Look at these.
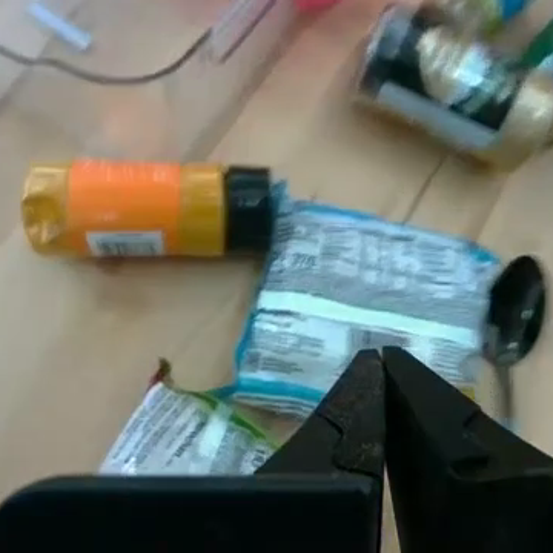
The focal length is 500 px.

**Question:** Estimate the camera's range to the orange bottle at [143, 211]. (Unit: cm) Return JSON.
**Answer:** {"estimate_cm": 23.2}

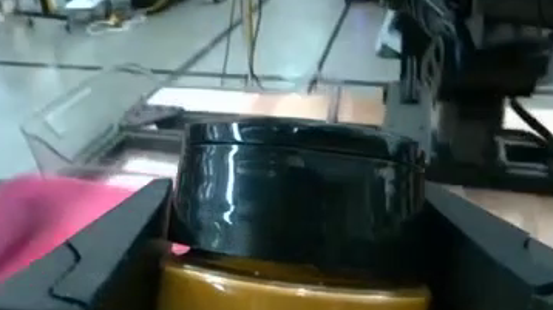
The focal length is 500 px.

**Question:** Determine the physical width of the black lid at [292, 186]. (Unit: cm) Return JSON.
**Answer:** {"estimate_cm": 2.2}

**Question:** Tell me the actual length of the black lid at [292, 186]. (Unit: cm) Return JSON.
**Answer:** {"estimate_cm": 4.1}

